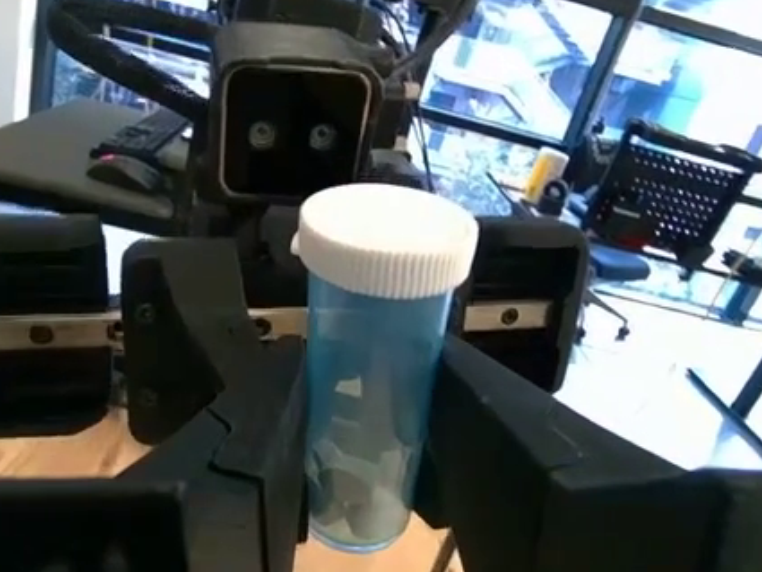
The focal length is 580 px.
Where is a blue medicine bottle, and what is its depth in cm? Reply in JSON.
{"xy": [384, 244], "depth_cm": 8.0}
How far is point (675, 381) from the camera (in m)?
2.916
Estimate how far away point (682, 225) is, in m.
2.042
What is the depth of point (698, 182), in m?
1.973
